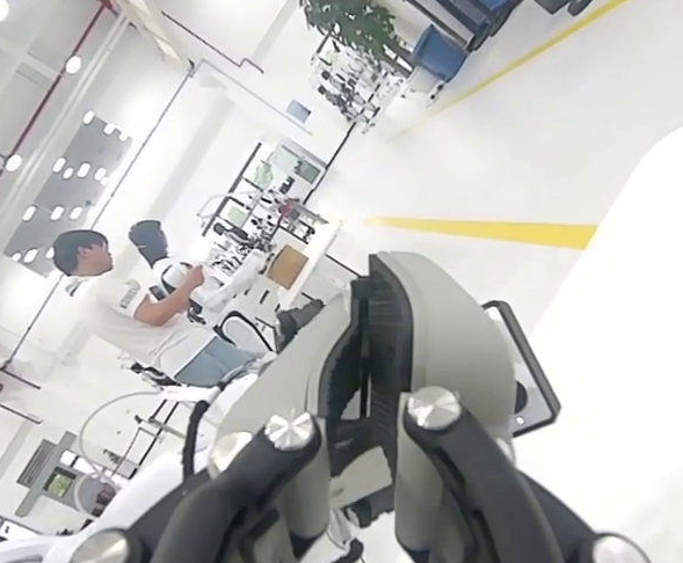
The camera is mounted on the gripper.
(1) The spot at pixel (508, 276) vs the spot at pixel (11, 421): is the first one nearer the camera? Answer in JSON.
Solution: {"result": true}
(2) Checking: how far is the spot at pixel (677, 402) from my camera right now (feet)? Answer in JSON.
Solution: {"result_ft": 1.2}
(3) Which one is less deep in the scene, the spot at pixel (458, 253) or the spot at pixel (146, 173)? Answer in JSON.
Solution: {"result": "spot at pixel (458, 253)"}
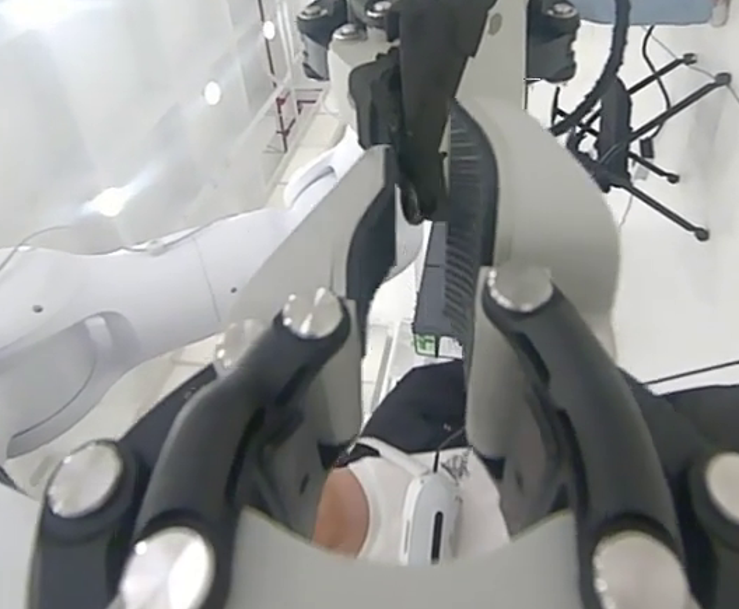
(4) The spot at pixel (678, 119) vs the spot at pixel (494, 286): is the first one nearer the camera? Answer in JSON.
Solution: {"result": false}
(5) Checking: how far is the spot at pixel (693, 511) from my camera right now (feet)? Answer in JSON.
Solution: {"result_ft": 0.2}
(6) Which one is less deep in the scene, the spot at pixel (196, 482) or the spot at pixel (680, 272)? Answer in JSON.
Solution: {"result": "spot at pixel (196, 482)"}
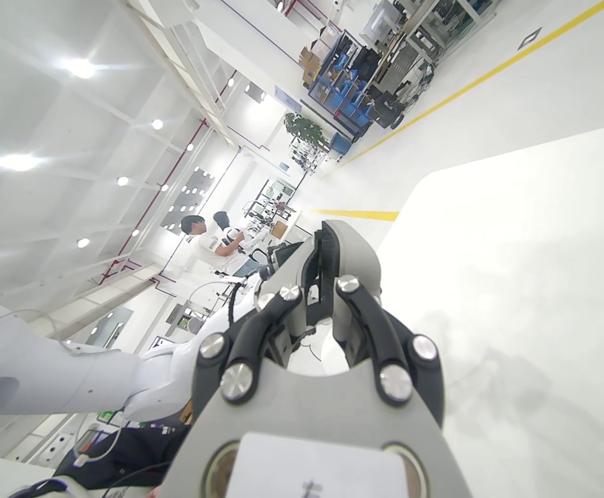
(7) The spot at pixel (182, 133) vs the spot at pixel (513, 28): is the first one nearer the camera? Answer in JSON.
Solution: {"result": false}
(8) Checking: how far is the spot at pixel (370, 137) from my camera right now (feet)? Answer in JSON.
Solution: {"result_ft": 14.4}
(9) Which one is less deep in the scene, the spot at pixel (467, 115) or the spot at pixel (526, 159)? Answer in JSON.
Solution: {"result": "spot at pixel (526, 159)"}
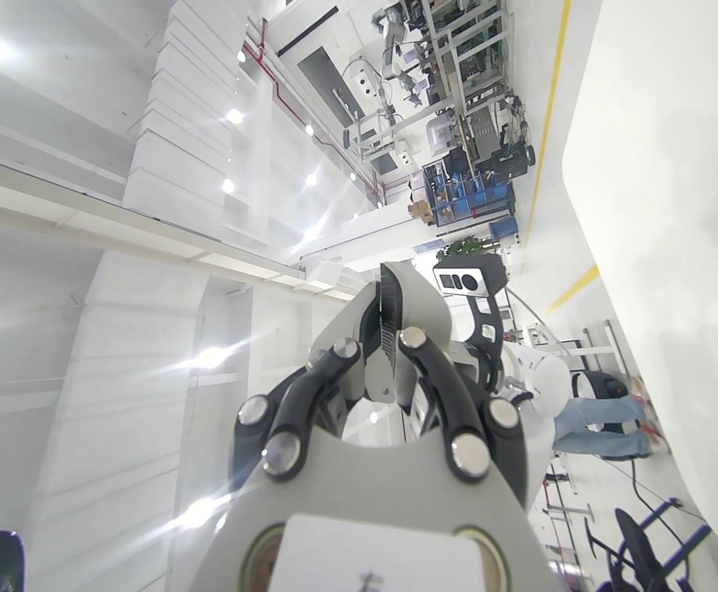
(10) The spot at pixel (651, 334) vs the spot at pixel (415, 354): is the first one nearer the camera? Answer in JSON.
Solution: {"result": false}
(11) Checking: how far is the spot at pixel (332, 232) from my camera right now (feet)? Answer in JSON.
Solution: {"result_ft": 21.7}
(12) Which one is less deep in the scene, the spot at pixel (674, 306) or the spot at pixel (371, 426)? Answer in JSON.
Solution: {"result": "spot at pixel (674, 306)"}
